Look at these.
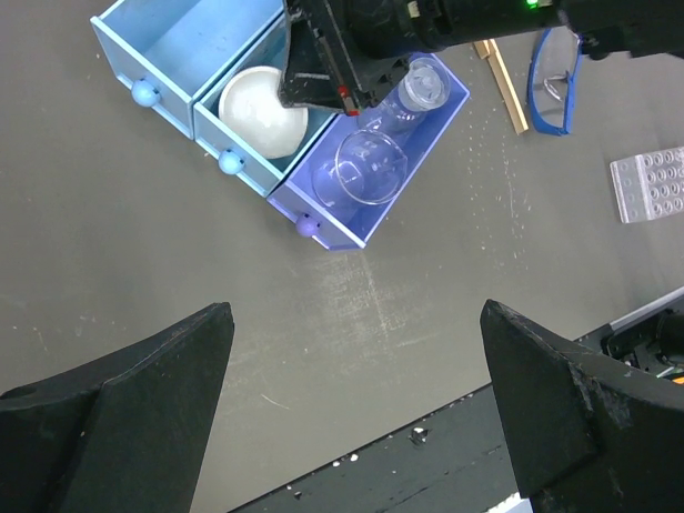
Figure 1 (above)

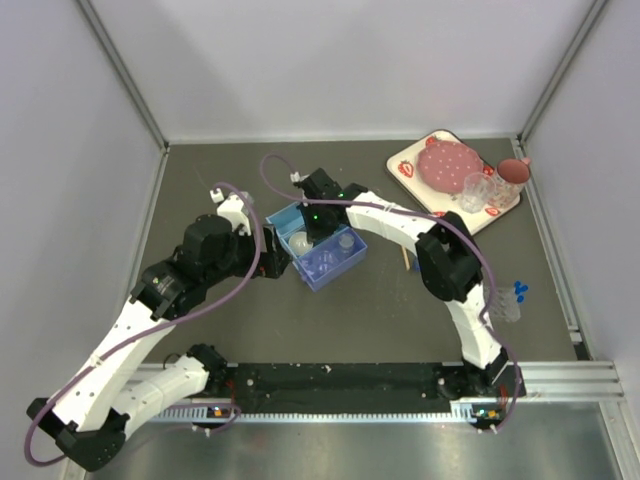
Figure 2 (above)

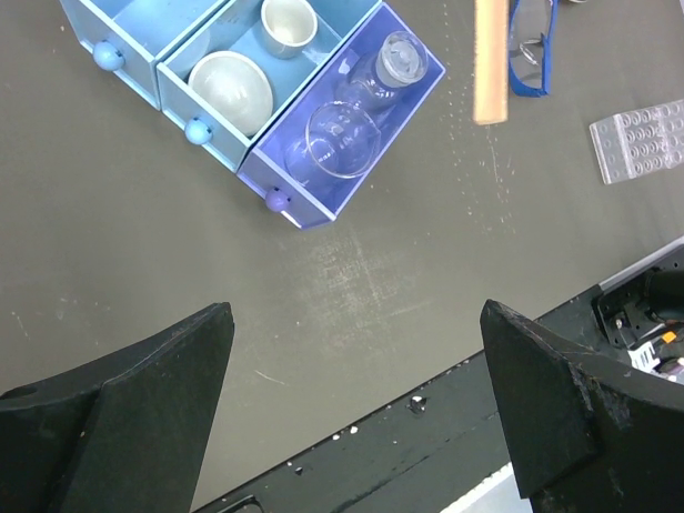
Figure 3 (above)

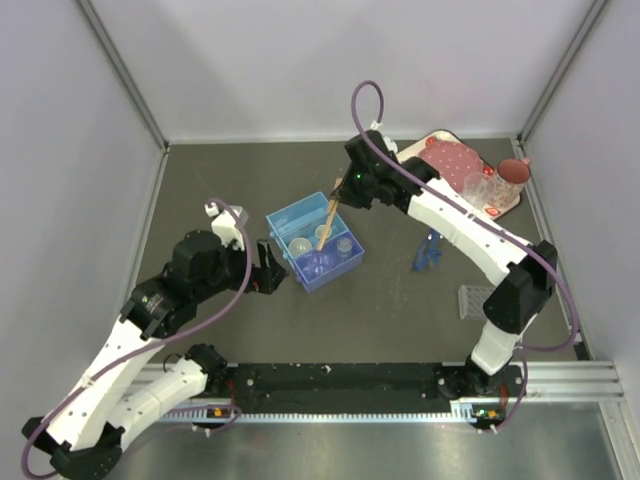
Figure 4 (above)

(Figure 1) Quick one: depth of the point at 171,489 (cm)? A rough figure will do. Approximately 10 centimeters
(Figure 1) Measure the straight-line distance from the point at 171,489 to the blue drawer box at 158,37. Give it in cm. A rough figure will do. Approximately 35 centimeters
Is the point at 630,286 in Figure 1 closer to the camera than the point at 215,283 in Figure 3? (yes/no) No
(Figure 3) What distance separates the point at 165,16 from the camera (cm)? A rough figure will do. Approximately 35 centimeters
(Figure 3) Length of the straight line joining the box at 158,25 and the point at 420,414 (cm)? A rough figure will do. Approximately 40 centimeters
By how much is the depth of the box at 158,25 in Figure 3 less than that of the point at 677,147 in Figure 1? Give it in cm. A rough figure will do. 21 centimeters
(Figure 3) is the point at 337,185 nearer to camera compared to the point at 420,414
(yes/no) Yes
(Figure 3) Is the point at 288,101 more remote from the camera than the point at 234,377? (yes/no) No
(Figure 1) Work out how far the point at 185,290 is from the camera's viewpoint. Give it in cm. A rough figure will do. Approximately 35 centimeters
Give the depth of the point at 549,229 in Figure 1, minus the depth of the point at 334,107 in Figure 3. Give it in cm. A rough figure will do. 15 centimeters
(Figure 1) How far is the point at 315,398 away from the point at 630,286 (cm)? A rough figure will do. Approximately 40 centimeters
